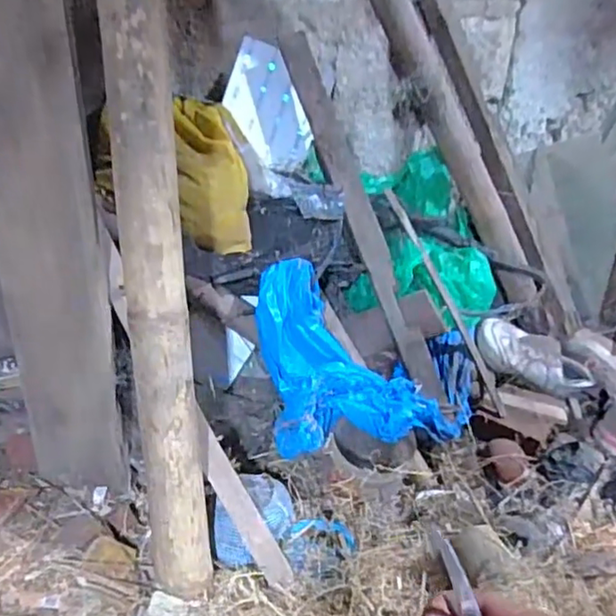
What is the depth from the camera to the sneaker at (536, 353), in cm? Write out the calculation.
Opposite edges: (475, 333), (595, 384)
Physical size across the view ~ 26.1 cm
Apparent size = sqrt((595 - 475)**2 + (384 - 333)**2) = 130 px
Focal length ~ 600 px
Distance = focal length * physical size / apparent size = 600 * 26.1 / 130 = 120.5 cm
